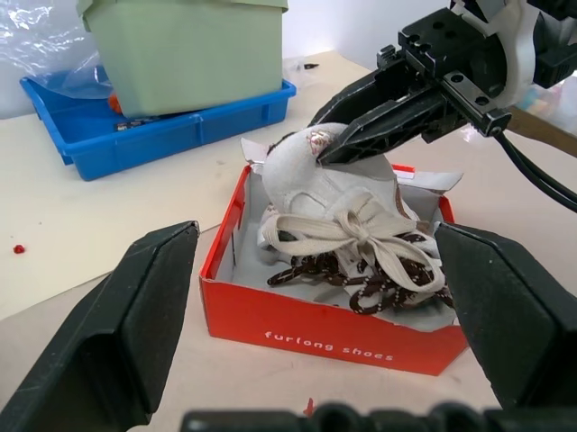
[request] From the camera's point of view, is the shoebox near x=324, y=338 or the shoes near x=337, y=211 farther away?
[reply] The shoebox.
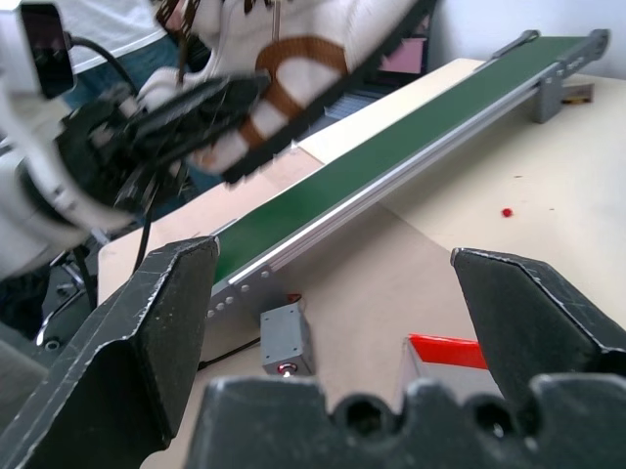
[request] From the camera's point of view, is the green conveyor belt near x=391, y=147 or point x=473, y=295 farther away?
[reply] The green conveyor belt near x=391, y=147.
